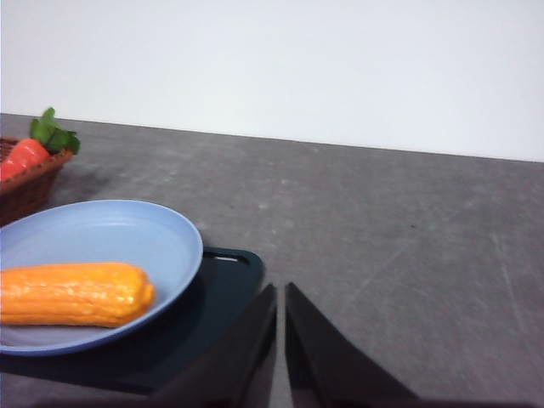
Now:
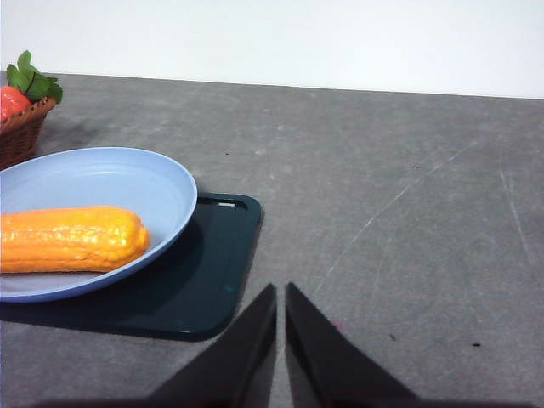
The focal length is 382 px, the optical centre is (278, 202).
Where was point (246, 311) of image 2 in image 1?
on the gripper
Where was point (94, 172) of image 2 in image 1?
[105, 223]
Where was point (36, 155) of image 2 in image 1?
[49, 203]
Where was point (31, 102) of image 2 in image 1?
[50, 154]
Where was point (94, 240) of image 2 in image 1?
[103, 296]
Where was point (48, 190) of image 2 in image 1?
[60, 240]
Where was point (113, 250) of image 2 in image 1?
[120, 306]
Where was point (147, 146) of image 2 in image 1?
[156, 197]
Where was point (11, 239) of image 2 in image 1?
[24, 293]
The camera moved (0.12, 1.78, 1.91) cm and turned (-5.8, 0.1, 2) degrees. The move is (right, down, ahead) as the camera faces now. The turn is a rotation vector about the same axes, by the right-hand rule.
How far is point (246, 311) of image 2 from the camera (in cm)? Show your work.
In image 1: it moves with the camera, so can't triangulate
Depth ≈ 9.9 cm
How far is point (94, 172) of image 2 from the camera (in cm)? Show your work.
In image 1: (105, 223)
Lens distortion: small
Corrected for the turn = (105, 223) rotated by (5.8, -0.1, -2) degrees = (105, 190)
Parallax in y = 190 - 172 = 18 px
Pixels from centre = 190 - 202 = -12 px
Depth = (focal length × move down - pixels from centre × move ahead) / parallax = (382 × 1.78 - (-12) × 1.91) / 18 = (679.96 - (-22.92)) / 18 = 702.88 / 18 = 39.0 cm
